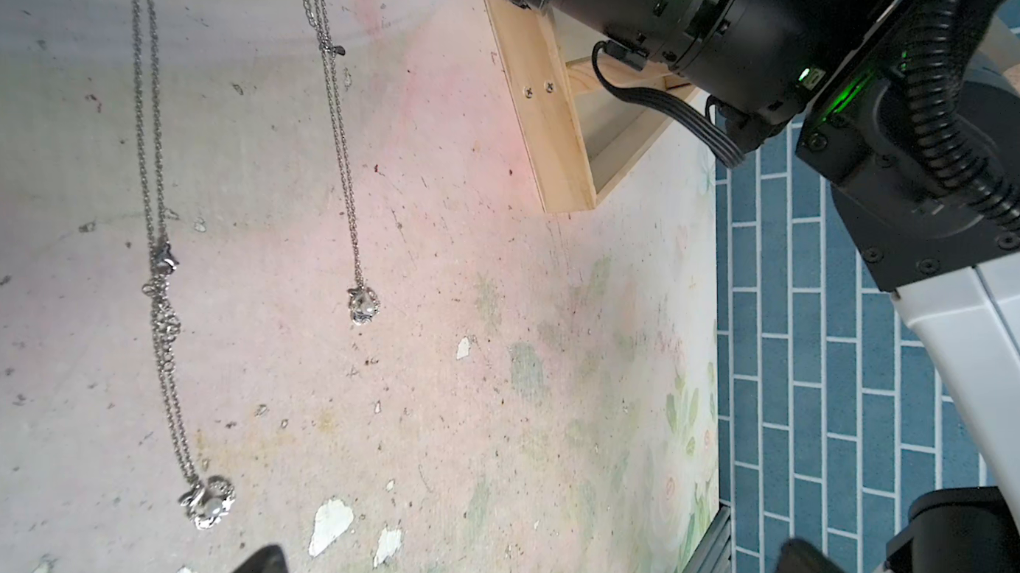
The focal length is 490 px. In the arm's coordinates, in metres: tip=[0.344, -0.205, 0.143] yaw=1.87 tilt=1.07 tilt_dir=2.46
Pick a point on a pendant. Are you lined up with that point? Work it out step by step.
Pendant: at (206, 501)
Spot straight below the gripper: (209, 439)
Gap right in the picture: about -0.001 m
Gap up in the picture: about -0.020 m
Picture right, in the arm's axes = (cos(yaw), sin(yaw)) = (cos(1.87), sin(1.87)) = (-0.295, 0.956)
Picture up, in the arm's axes = (-sin(yaw), cos(yaw)) = (-0.956, -0.295)
Move = gap right * picture right + gap up * picture up = -0.001 * (-0.295, 0.956) + (-0.020) * (-0.956, -0.295) = (0.019, 0.005) m
Goal = tip + move = (0.344, -0.205) + (0.019, 0.005) = (0.363, -0.200) m
Distance to move = sqrt(0.019^2 + 0.005^2) = 0.01965 m
Lined up (within 0.02 m)? 0.01965 < 0.02, so yes
